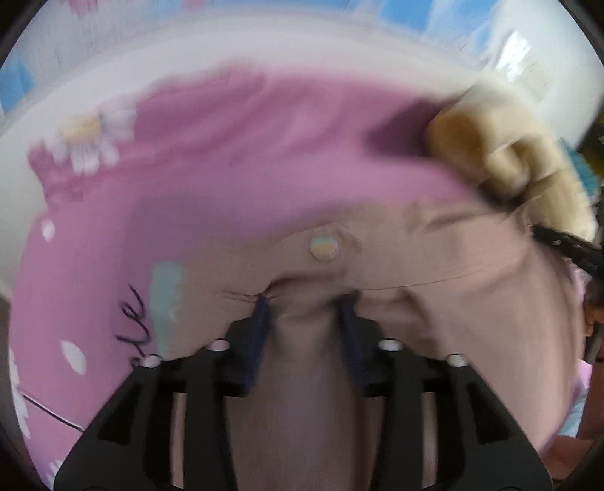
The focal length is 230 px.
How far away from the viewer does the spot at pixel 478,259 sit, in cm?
14.8

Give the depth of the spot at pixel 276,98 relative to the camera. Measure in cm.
22.1

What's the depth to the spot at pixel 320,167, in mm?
213

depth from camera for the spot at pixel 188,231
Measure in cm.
16.5

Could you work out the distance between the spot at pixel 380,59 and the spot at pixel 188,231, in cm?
28.9

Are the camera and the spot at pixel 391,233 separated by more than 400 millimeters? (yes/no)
No

